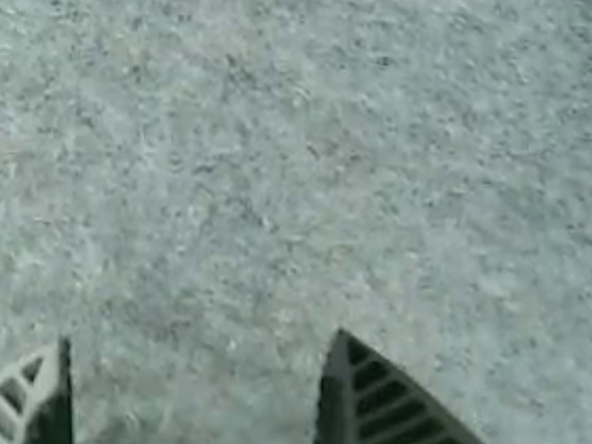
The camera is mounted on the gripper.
Which lies at the greater depth: the point at (288, 17) or the point at (45, 278)?
(1) the point at (45, 278)
(2) the point at (288, 17)
2
Which lies at the greater depth: the point at (432, 284) or the point at (119, 328)?
(1) the point at (432, 284)
(2) the point at (119, 328)
1
Which lies at the greater depth: the point at (26, 307) or the point at (481, 199)?
(1) the point at (26, 307)
(2) the point at (481, 199)
2
How far back from the lens is the point at (104, 174)?
(1) 136mm
(2) 236mm
2
